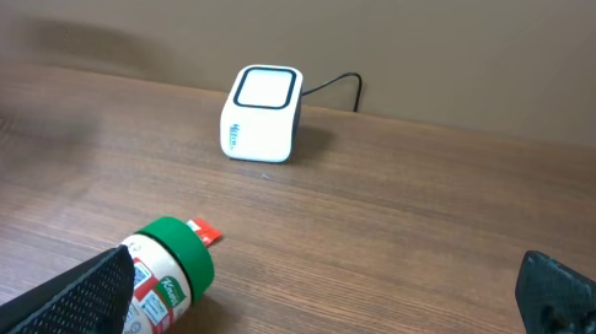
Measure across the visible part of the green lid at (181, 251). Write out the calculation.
True span ≈ 5.7 cm
Endpoints: (157, 220), (208, 285)
Span in pixels = √((208 − 157)² + (285 − 220)²) = 83 px
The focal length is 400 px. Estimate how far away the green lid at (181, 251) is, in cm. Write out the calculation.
Depth = focal length × true span / span in pixels = 400 × 5.7 / 83 = 27.5 cm
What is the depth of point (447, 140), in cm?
57.2
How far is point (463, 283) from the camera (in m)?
0.34
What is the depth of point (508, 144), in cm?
56.8
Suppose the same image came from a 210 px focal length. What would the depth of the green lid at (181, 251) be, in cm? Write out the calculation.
Depth = focal length × true span / span in pixels = 210 × 5.7 / 83 = 14.4 cm
